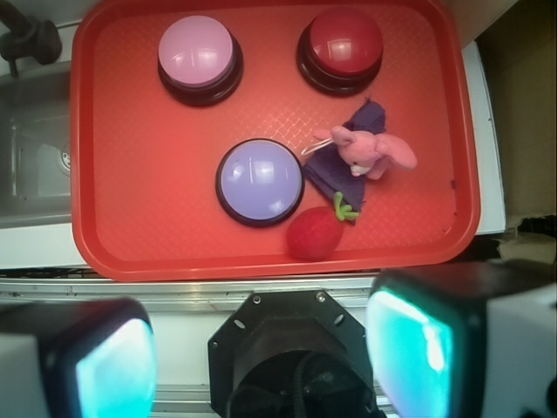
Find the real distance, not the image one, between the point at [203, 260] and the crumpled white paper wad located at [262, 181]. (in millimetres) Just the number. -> No crumpled white paper wad visible
Find the depth of the pink bunny. (in millimetres) Just the number. -> 246
What's the distance from my viewpoint to the point at [173, 151], in millimetres? Just the number. -> 286
What is the depth value of the point at [163, 21], in millimetres? Just the number. -> 292
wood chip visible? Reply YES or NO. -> NO
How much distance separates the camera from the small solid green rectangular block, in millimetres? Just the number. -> Not in view
What is the distance between the camera and the lavender button, in millimetres? Just the number. -> 256
What's the range from the camera to the red tray located at [132, 210], in millimetres? Just the number. -> 283
